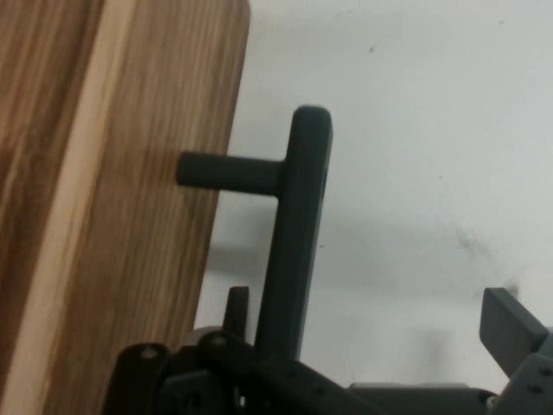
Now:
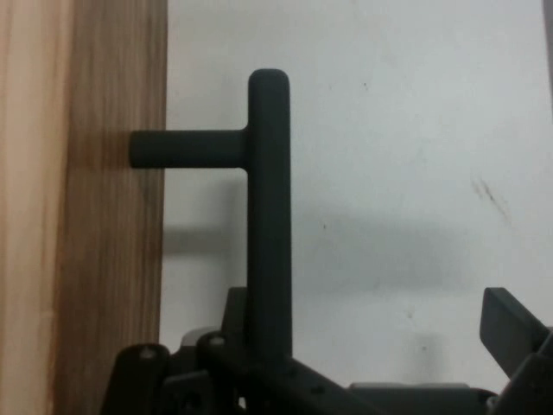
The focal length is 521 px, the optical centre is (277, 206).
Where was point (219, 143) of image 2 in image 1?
moved
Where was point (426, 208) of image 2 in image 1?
out of view
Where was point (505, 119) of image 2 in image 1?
out of view
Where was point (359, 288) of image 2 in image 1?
out of view
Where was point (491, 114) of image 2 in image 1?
out of view
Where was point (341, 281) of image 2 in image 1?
out of view
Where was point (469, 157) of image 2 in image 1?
out of view
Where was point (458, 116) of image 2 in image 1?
out of view
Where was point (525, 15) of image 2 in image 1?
out of view
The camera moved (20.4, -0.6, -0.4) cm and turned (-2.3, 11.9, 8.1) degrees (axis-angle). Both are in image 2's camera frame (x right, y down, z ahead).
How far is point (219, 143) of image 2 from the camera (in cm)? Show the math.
In image 1: it moved, so can't triangulate
Depth by eye ≈ 15.8 cm
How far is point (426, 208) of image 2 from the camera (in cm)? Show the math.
In image 1: out of view, so can't triangulate
Depth by eye ≈ 25.4 cm
